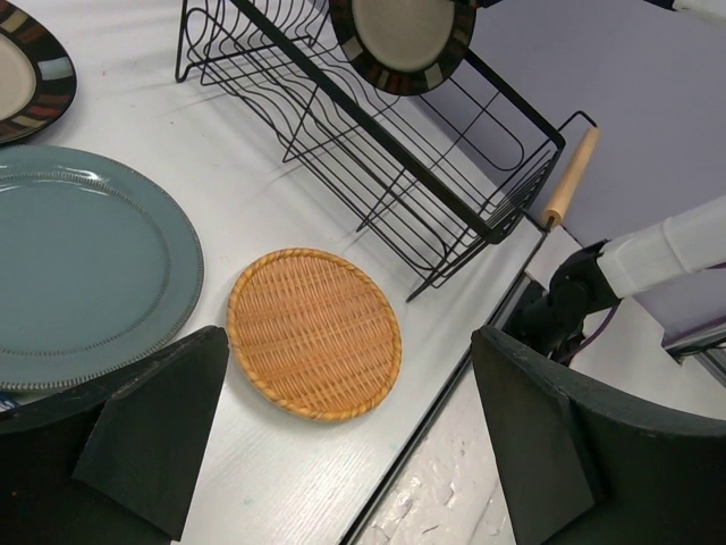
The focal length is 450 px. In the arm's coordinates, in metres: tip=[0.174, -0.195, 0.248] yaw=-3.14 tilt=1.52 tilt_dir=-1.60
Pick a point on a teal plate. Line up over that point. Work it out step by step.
Teal plate: pixel (102, 266)
Spot straight below the gripper: (201, 472)
Offset right in the picture ≈ -0.112 m
Offset up in the picture ≈ 0.146 m
Picture right, in the arm's axes = (cos(yaw), sin(yaw)) = (cos(-3.14), sin(-3.14)) = (-1.000, -0.002)
Picture up, in the arm's axes = (-sin(yaw), cos(yaw)) = (0.002, -1.000)
Move = offset right × picture right + offset up × picture up = -0.112 × (-1.000, -0.002) + 0.146 × (0.002, -1.000) = (0.112, -0.146) m
Target = tip + move = (0.174, -0.195) + (0.112, -0.146) = (0.286, -0.341) m
Length of the move = √(0.112² + (-0.146)²) = 0.184 m
Already lined up (within 0.02 m)? 0.184 ≥ 0.02, so no
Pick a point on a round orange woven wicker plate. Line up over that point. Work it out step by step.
Round orange woven wicker plate: pixel (313, 332)
Spot straight below the gripper: (201, 472)
Offset right in the picture ≈ 0.077 m
Offset up in the picture ≈ 0.134 m
Picture right, in the arm's axes = (cos(yaw), sin(yaw)) = (cos(-3.14), sin(-3.14)) = (-1.000, -0.002)
Picture up, in the arm's axes = (-sin(yaw), cos(yaw)) = (0.002, -1.000)
Move = offset right × picture right + offset up × picture up = 0.077 × (-1.000, -0.002) + 0.134 × (0.002, -1.000) = (-0.077, -0.134) m
Target = tip + move = (0.174, -0.195) + (-0.077, -0.134) = (0.097, -0.329) m
Length of the move = √((-0.077)² + (-0.134)²) = 0.155 m
Already lined up (within 0.02 m)? 0.155 ≥ 0.02, so no
